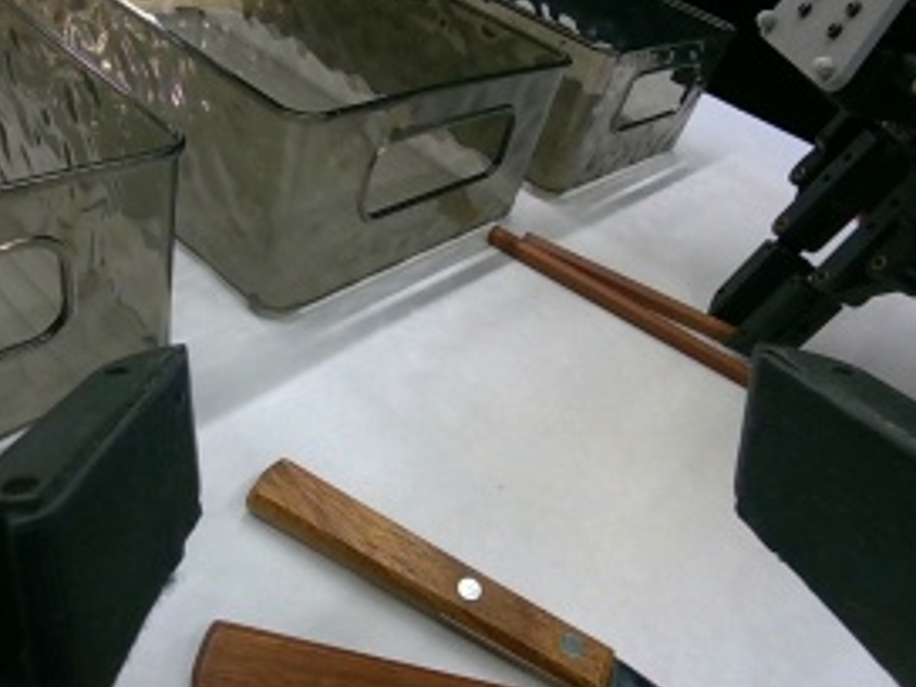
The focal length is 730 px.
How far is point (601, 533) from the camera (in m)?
0.215
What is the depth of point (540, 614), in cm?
17.7
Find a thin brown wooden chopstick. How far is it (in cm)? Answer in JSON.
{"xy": [591, 287], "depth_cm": 30.7}
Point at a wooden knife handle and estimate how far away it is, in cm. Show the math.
Position in the image: (294, 500)
Edge pixels: (261, 481), (608, 681)
Apparent span = √((608 − 261)² + (681 − 481)²) = 401 px
Actual span ≈ 9.7 cm
Depth = focal length × actual span / apparent span = 730 × 9.7 / 401 = 17.7 cm
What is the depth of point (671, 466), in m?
0.244
